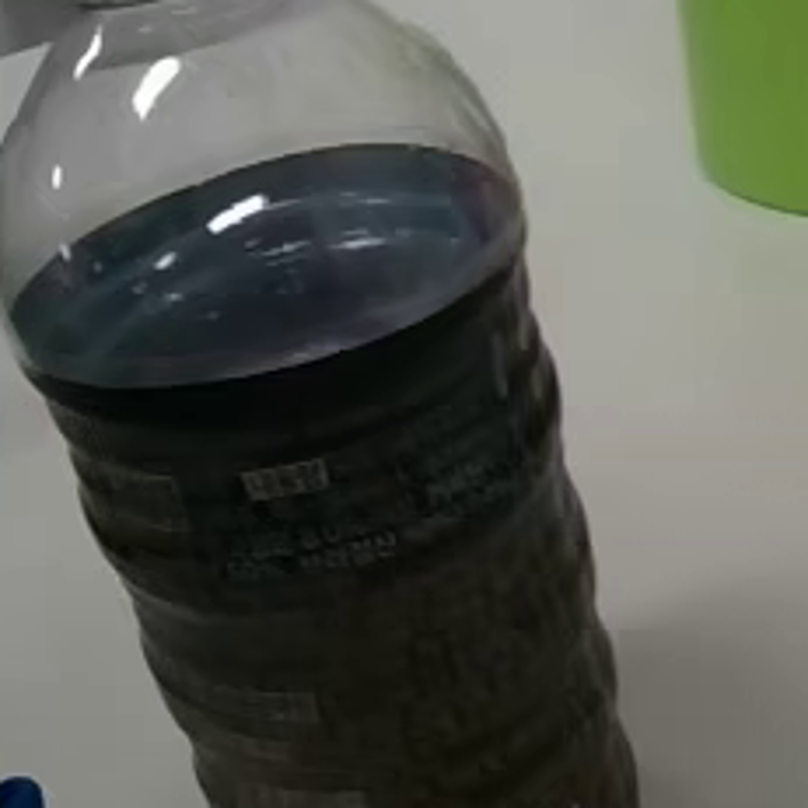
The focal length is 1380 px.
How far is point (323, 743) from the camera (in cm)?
18.2
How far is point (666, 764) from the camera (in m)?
0.257
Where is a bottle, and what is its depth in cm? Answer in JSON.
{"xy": [274, 292], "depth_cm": 15.3}
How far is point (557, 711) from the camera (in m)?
0.198
